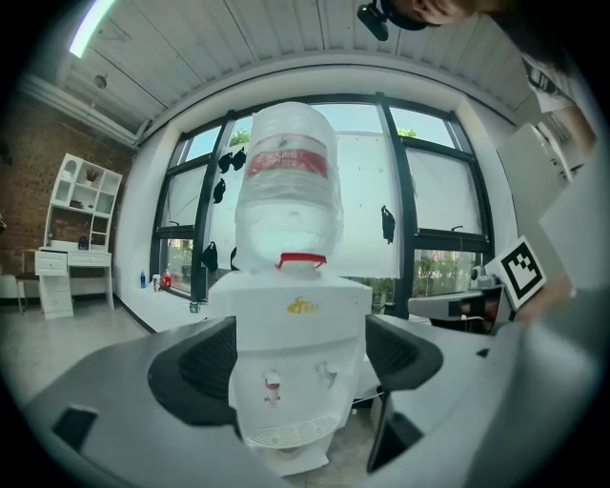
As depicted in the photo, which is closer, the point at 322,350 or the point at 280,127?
the point at 322,350

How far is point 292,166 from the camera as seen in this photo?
26.7cm

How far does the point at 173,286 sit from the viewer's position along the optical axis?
1.345 meters

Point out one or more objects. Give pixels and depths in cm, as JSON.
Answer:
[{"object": "dispenser", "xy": [296, 373], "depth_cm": 21.7}]

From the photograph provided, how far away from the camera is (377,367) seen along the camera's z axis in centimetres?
6.1

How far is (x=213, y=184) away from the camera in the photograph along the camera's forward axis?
125.9cm

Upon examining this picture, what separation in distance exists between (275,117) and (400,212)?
96.8 centimetres

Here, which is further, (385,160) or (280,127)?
(385,160)

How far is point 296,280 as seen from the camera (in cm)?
25.0

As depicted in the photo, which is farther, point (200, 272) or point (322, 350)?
point (200, 272)

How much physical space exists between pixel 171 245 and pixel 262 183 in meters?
1.921

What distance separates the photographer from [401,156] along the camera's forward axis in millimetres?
885

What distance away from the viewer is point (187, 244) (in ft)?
4.352

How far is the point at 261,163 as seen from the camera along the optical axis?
0.276m

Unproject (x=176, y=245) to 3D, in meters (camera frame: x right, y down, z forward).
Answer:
(-1.488, 0.013, 1.375)

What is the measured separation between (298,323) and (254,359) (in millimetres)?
101

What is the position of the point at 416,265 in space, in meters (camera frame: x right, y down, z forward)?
(0.808, 0.151, 0.871)

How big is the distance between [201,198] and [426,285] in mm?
2079
